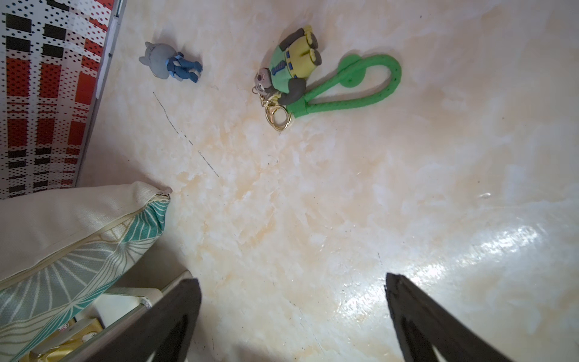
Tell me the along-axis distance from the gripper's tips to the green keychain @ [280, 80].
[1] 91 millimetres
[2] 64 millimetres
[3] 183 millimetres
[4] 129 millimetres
4
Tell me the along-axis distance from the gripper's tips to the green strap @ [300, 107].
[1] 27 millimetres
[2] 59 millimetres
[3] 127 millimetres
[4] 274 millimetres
3
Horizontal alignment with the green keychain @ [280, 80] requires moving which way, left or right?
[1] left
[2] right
1
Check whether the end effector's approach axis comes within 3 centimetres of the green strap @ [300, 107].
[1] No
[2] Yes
1
